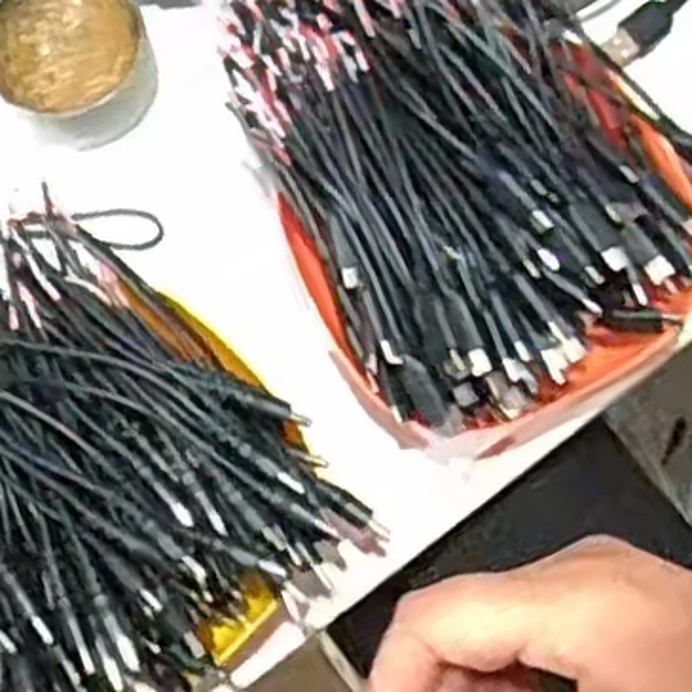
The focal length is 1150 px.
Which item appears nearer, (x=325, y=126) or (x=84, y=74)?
(x=325, y=126)

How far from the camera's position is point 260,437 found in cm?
37.5

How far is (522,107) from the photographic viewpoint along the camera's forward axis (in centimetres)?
40.5

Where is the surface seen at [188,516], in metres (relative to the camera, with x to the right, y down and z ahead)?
(-0.049, 0.053, 0.359)

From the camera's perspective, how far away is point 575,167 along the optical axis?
394 mm

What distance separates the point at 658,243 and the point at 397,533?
137 millimetres

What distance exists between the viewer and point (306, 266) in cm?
41.4

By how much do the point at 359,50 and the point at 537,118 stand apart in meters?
0.066

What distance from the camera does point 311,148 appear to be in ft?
1.268

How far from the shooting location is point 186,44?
1.543 feet

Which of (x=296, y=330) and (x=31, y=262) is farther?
(x=296, y=330)

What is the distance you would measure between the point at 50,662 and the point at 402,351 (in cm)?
14.7

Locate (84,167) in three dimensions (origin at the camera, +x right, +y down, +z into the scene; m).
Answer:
(-0.103, -0.070, 0.455)

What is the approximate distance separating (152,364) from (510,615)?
15.4 cm

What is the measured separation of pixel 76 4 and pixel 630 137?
0.216m

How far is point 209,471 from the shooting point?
360 millimetres

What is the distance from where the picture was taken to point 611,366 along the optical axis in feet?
1.334

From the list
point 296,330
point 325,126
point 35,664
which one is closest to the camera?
point 35,664

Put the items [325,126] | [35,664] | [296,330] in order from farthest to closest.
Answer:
[296,330] → [325,126] → [35,664]

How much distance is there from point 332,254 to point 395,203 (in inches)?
1.29

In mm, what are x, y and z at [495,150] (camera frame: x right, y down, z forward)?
(51, -66, 391)

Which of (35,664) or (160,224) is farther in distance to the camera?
(160,224)

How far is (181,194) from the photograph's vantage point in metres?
0.454
